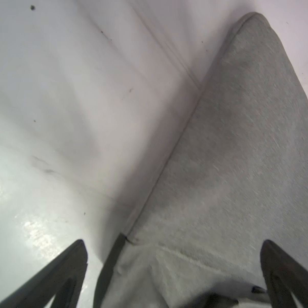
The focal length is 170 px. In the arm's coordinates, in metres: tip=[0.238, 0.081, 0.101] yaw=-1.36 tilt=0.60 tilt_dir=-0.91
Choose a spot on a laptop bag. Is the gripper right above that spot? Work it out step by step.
Laptop bag: pixel (240, 173)
Where the gripper would land: (132, 192)
Offset right in the picture ≈ 0.088 m
Offset up in the picture ≈ 0.015 m
Picture right, in the arm's axes = (cos(yaw), sin(yaw)) = (cos(-1.36), sin(-1.36)) = (0.209, -0.978)
Picture up, in the arm's axes = (-sin(yaw), cos(yaw)) = (0.978, 0.209)
Move = offset right · picture right + offset up · picture up = 0.088 · (0.209, -0.978) + 0.015 · (0.978, 0.209) = (0.033, -0.083) m
New position = tip + move = (0.238, 0.081) + (0.033, -0.083) = (0.271, -0.002) m
Length of the move = √(0.033² + (-0.083)²) = 0.089 m
Lined up (within 0.02 m)? 0.089 ≥ 0.02, so no
